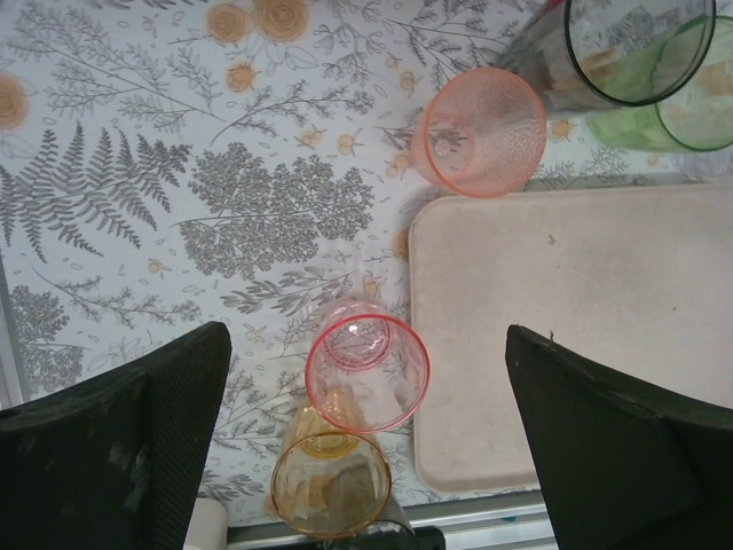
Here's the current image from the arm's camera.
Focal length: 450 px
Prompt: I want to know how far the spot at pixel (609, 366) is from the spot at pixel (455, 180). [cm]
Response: I'd say 23.0 centimetres.

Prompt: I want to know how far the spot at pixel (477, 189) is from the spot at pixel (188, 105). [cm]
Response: I'd say 22.5 centimetres.

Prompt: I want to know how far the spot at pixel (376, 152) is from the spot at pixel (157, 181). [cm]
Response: I'd say 17.3 centimetres.

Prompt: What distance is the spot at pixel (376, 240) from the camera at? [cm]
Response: It's about 37.3 centimetres away.

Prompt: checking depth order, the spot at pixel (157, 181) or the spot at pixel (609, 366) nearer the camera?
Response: The spot at pixel (157, 181) is closer to the camera.

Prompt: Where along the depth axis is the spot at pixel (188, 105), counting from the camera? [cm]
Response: It's 34.0 centimetres away.

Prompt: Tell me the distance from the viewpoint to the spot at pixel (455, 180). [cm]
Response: The spot at pixel (455, 180) sits about 36.1 centimetres away.

